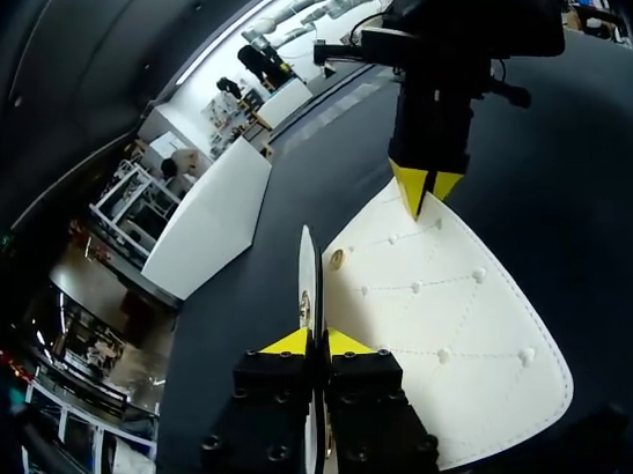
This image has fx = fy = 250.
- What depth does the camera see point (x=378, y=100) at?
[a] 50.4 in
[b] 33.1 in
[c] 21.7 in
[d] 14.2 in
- c
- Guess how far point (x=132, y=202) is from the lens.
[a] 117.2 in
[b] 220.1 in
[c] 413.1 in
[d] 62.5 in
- a
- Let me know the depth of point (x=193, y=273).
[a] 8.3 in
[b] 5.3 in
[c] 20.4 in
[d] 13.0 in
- c
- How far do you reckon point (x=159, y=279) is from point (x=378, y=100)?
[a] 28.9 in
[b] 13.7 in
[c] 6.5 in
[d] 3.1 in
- a
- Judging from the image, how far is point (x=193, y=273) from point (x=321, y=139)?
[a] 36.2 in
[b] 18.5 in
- b
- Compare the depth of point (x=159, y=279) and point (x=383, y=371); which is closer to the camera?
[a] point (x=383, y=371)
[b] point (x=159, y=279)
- a
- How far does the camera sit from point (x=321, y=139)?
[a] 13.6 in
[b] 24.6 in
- b
